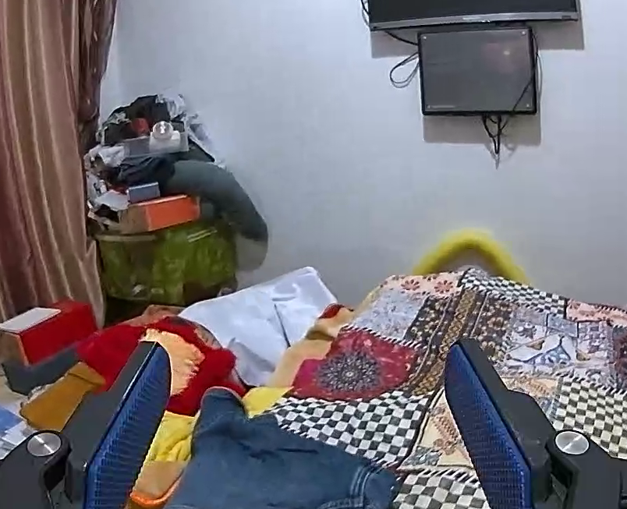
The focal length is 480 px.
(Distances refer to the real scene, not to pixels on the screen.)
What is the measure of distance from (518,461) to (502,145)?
1658 mm

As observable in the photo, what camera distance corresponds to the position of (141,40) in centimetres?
212.4

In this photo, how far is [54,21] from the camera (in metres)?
1.708

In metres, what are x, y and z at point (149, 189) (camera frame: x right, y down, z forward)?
(-0.603, -0.235, 1.676)

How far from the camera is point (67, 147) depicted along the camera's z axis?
1.799 metres

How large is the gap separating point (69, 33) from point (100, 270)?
110.2 cm

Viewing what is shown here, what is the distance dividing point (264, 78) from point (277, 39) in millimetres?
173

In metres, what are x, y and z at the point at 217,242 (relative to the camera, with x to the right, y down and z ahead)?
(-0.408, -0.047, 2.007)

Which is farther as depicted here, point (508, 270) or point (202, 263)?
point (202, 263)

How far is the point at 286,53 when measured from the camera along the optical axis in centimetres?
181.4

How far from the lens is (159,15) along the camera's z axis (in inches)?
80.03

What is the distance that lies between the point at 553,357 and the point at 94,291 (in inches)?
68.64

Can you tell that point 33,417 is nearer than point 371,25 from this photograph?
Yes

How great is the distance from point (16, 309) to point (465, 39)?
6.339 feet

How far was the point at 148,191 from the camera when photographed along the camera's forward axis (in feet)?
5.503

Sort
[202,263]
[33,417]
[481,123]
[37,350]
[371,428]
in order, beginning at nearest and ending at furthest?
[371,428] < [33,417] < [37,350] < [481,123] < [202,263]

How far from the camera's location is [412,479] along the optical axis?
1.677 feet

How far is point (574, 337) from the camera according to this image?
0.811 m

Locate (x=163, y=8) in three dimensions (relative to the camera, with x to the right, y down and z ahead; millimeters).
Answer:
(-729, -1179, 2017)

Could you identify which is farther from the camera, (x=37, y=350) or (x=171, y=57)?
(x=171, y=57)

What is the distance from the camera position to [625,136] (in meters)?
1.341

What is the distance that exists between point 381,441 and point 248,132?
1.625 metres

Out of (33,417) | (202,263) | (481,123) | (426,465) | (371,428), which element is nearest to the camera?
(426,465)
